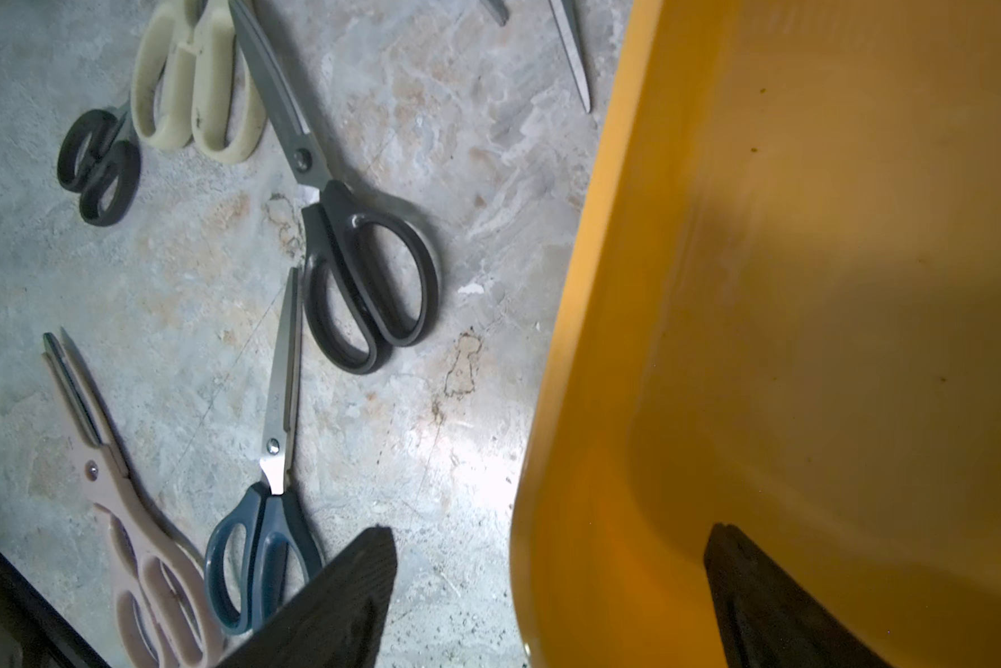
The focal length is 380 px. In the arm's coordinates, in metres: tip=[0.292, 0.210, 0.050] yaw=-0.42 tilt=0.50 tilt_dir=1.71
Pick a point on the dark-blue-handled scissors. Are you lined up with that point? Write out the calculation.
Dark-blue-handled scissors: pixel (269, 515)
Where the gripper would land: (545, 547)
Error right in the image ≈ -0.148 m
Error up in the image ≈ -0.036 m (as if seen from straight overhead; perspective puts the point's pixel above the landing spot)
Image right, in the arm's axes = (cos(yaw), sin(yaw)) = (cos(-0.42), sin(-0.42)) = (0.913, -0.408)
Image up, in the arm's axes = (-sin(yaw), cos(yaw)) = (0.408, 0.913)
Move = error right × image right + error up × image up = -0.148 × (0.913, -0.408) + (-0.036) × (0.408, 0.913) = (-0.150, 0.028) m
Target = tip + move = (0.292, 0.210) + (-0.150, 0.028) = (0.142, 0.238) m
Length of the move = √((-0.150)² + 0.028²) = 0.153 m
Lined up (within 0.02 m)? 0.153 ≥ 0.02, so no
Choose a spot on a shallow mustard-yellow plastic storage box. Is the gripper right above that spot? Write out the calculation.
Shallow mustard-yellow plastic storage box: pixel (809, 372)
Where the gripper would land: (545, 547)
Error right in the image ≈ 0.069 m
Error up in the image ≈ 0.039 m
Image right, in the arm's axes = (cos(yaw), sin(yaw)) = (cos(-0.42), sin(-0.42)) = (0.913, -0.408)
Image up, in the arm's axes = (-sin(yaw), cos(yaw)) = (0.408, 0.913)
Move = error right × image right + error up × image up = 0.069 × (0.913, -0.408) + 0.039 × (0.408, 0.913) = (0.079, 0.007) m
Target = tip + move = (0.292, 0.210) + (0.079, 0.007) = (0.371, 0.217) m
Length of the move = √(0.079² + 0.007²) = 0.079 m
Lined up (within 0.02 m)? 0.079 ≥ 0.02, so no
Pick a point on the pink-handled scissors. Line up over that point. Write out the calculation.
Pink-handled scissors: pixel (168, 629)
Where the gripper would land: (545, 547)
Error right in the image ≈ -0.227 m
Error up in the image ≈ -0.109 m
Image right, in the arm's axes = (cos(yaw), sin(yaw)) = (cos(-0.42), sin(-0.42)) = (0.913, -0.408)
Image up, in the arm's axes = (-sin(yaw), cos(yaw)) = (0.408, 0.913)
Move = error right × image right + error up × image up = -0.227 × (0.913, -0.408) + (-0.109) × (0.408, 0.913) = (-0.252, -0.007) m
Target = tip + move = (0.292, 0.210) + (-0.252, -0.007) = (0.040, 0.203) m
Length of the move = √((-0.252)² + (-0.007)²) = 0.252 m
Lined up before the move (within 0.02 m)? 0.252 ≥ 0.02, so no
